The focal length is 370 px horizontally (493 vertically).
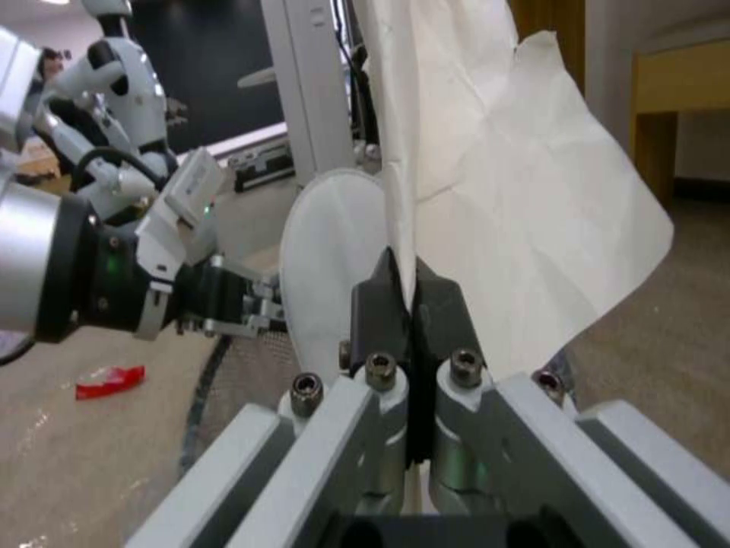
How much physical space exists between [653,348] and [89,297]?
88.8 centimetres

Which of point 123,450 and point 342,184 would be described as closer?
point 342,184

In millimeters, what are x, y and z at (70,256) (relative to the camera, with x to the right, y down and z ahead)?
(-155, -7, 191)

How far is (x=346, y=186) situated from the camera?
0.944 feet

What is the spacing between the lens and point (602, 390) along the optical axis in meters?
0.670

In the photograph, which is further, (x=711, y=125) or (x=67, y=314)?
(x=711, y=125)

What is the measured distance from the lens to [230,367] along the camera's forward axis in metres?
0.275

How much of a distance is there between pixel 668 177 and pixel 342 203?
50.63 inches

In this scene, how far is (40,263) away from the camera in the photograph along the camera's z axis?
0.619 ft

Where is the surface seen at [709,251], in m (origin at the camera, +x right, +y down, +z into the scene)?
(0.864, -0.042, 0.926)

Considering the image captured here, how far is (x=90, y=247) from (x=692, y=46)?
4.020 ft

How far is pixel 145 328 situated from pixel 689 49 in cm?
121.2

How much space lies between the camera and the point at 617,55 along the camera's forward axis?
4.112 feet

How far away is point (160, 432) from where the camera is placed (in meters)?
0.828

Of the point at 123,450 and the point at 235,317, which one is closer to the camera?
the point at 235,317

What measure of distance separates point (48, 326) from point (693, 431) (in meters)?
0.785

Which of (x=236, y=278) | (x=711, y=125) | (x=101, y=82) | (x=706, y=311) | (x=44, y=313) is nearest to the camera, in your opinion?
(x=44, y=313)

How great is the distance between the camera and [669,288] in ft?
2.794

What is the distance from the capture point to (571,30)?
115.3 centimetres

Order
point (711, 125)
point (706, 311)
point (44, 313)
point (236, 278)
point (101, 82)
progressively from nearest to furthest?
point (44, 313), point (236, 278), point (706, 311), point (711, 125), point (101, 82)

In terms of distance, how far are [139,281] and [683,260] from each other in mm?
1172

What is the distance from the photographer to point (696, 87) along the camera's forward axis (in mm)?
894

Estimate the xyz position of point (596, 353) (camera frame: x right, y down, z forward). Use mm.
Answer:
(468, 121, 746)
